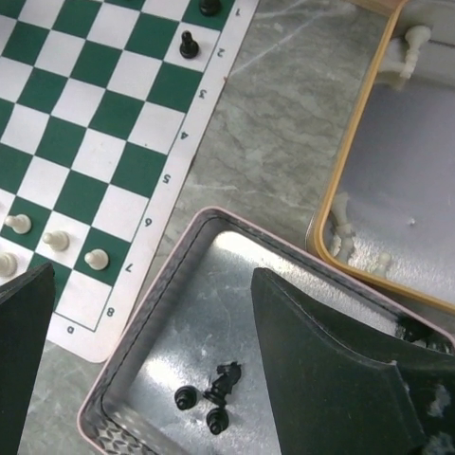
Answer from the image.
> Estimate the straight-line distance from the gripper tips to the black pawn @ (188, 49).
24.0 centimeters.
> How far must I translate sideways so my jaws align with the board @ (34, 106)?
Left 11.0 centimeters.
> In the direction the gripper is pointing, how far off is the board?
22.6 centimeters.
